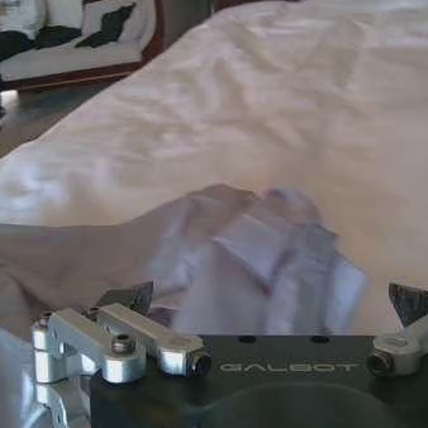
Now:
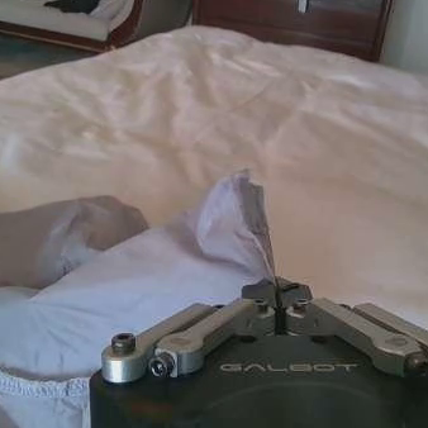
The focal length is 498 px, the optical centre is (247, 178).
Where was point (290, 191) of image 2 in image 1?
[398, 123]
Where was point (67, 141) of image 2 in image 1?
[152, 147]
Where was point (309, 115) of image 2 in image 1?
[378, 49]
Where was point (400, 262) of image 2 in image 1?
out of view
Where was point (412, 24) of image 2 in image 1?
out of view
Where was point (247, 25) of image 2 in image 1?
out of view
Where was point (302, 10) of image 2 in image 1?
out of view
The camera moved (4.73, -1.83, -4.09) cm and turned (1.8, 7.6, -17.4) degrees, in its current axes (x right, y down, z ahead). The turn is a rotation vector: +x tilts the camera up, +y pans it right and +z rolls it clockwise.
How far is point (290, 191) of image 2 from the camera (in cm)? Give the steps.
Match in image 1: (398, 123)
Lens distortion: small
Without the rotation = (398, 123) rotated by (-1.8, -7.6, 17.4) degrees = (336, 176)
Shift in x = 336 − 290 = 46 px
Pixels from centre = 336 − 247 = 89 px
Depth = (focal length × move right − pixels from centre × move ahead) ÷ shift = (498 × 4.73 − 89 × (-4.09)) ÷ 46 = (2355.54 − (-364.01)) ÷ 46 = 2719.55 ÷ 46 = 59.1 cm
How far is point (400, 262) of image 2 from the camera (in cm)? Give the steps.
Match in image 1: out of view, so can't triangulate
Depth ≈ 48.3 cm
